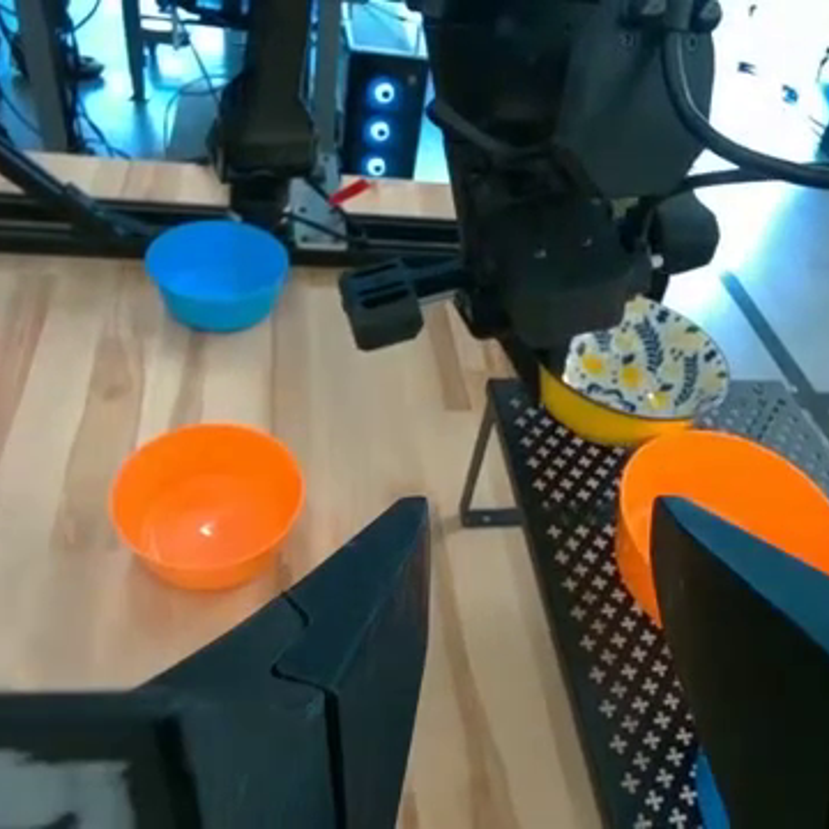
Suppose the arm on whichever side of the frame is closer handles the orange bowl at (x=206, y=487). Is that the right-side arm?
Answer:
no
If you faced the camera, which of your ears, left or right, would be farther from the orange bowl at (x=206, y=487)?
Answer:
left
